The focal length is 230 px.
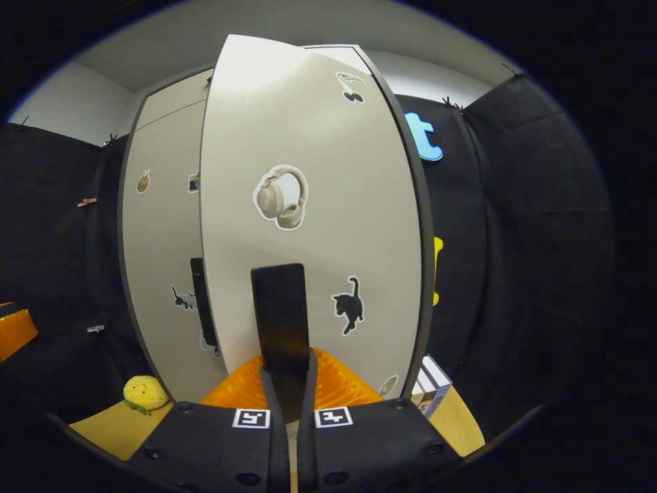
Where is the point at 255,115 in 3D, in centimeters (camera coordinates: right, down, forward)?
(-5.1, -11.7, 13.5)

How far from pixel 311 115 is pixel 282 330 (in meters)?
0.198

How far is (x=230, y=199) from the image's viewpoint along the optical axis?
12.4cm

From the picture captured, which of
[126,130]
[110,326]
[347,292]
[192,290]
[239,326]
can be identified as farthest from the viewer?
[126,130]

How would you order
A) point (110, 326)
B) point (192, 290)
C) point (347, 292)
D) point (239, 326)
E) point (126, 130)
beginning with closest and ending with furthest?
point (239, 326) → point (347, 292) → point (192, 290) → point (110, 326) → point (126, 130)

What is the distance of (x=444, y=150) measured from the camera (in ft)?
2.229

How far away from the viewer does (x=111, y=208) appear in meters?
0.569

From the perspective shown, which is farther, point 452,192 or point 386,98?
point 452,192

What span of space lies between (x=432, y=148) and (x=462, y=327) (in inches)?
29.95

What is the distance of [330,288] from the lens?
6.73 inches

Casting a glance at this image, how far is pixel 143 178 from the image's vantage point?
10.36 inches

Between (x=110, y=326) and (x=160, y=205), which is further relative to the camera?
(x=110, y=326)

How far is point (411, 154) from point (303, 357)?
243mm

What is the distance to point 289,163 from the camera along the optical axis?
0.153 m

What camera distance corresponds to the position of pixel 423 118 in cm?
69.3

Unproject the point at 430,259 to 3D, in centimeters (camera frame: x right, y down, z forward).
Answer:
(11.1, 1.5, 22.0)

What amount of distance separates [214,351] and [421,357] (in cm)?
29.4

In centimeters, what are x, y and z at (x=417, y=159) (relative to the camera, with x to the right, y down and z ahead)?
(10.4, -10.9, 21.6)

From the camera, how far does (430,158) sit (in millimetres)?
653

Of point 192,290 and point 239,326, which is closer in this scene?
point 239,326

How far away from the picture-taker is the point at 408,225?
8.62 inches

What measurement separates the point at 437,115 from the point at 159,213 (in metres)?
1.059

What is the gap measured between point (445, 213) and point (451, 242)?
110 mm
